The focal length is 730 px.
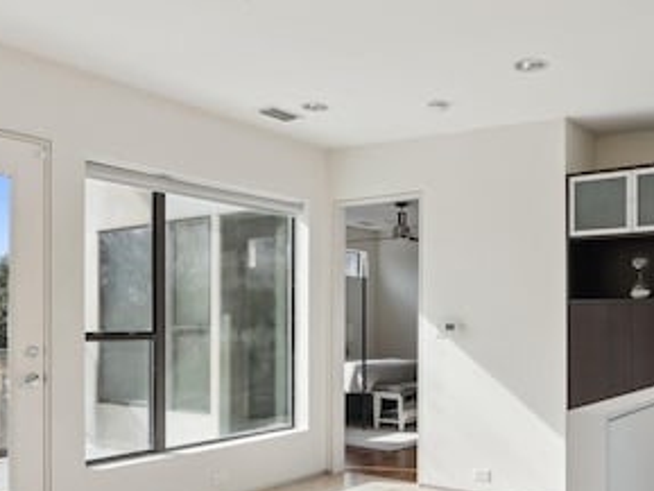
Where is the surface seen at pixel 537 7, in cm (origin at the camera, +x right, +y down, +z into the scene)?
(96, -107, 333)

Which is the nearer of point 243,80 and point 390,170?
point 243,80

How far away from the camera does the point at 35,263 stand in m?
4.25

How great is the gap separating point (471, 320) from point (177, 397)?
213 cm

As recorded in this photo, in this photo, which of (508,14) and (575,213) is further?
(575,213)

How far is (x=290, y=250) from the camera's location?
6.07 meters

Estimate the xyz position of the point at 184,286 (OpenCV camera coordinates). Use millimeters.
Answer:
(-954, 298, 5251)

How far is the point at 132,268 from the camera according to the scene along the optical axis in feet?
16.2

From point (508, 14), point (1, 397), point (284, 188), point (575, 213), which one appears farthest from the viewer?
point (284, 188)

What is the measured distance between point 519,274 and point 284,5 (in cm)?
256

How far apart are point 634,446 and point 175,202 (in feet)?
12.2

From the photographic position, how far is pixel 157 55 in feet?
13.7

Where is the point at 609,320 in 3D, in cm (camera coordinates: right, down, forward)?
(185, 49, 458)

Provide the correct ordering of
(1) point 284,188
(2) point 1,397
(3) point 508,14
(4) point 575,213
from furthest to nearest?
(1) point 284,188
(4) point 575,213
(2) point 1,397
(3) point 508,14

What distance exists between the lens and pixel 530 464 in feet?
16.0

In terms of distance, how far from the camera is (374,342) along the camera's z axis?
37.9 feet

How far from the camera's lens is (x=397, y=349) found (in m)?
11.4

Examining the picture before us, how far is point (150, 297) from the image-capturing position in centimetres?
501

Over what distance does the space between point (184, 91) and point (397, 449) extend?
3.97 m

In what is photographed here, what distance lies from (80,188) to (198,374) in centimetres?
153

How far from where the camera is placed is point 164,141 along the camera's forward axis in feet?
16.3

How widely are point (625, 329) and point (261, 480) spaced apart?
282 centimetres

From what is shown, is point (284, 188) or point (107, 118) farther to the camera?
point (284, 188)
